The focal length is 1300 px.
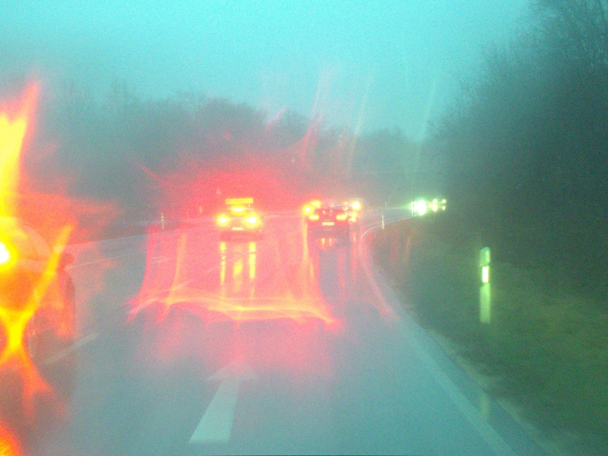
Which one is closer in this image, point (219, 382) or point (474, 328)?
point (219, 382)

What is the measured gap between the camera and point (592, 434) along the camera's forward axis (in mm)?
9059

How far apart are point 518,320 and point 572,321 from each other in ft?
4.45

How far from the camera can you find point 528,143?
41.8 m

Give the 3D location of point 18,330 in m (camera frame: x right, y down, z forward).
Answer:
(-2.51, 0.89, 11.44)

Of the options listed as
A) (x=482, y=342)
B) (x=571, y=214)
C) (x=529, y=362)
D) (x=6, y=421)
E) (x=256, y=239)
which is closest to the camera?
(x=6, y=421)

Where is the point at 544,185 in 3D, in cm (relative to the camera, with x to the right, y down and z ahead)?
(751, -131, 4056)

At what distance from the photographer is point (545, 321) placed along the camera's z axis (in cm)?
1639

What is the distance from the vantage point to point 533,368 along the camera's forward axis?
12.1m

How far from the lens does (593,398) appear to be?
32.9 ft

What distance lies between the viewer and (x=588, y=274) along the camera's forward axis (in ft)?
93.3

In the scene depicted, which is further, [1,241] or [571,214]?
[571,214]

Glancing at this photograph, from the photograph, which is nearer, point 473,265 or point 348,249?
point 473,265

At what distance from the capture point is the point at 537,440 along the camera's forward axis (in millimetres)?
8933

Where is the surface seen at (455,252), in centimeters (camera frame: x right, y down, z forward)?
(189, 31, 1626)

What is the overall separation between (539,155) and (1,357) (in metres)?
31.9

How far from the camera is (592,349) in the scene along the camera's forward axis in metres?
13.6

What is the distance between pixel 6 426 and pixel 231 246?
4695 centimetres

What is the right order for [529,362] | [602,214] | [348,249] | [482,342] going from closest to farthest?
[529,362], [482,342], [602,214], [348,249]

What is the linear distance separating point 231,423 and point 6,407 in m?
2.88

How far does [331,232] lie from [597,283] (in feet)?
83.3

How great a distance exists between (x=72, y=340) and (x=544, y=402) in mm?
6027

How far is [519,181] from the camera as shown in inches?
1603
